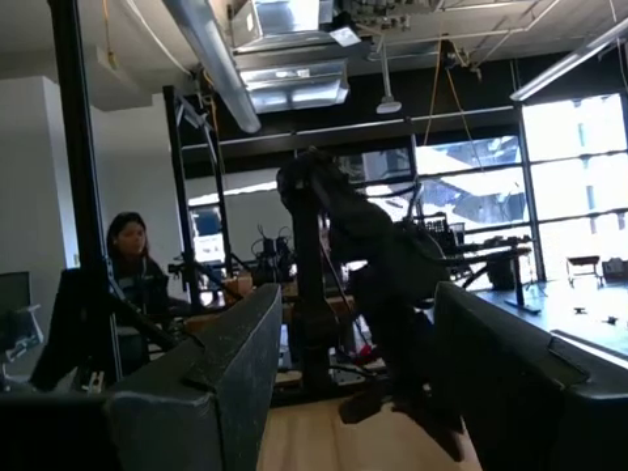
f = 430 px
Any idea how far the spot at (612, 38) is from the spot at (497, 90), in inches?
44.1
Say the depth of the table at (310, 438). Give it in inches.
24.3
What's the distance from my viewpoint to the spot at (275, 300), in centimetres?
9.4
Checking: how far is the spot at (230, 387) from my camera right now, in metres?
0.063
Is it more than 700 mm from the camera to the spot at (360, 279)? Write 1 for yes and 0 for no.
0
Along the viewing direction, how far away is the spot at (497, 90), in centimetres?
466.1
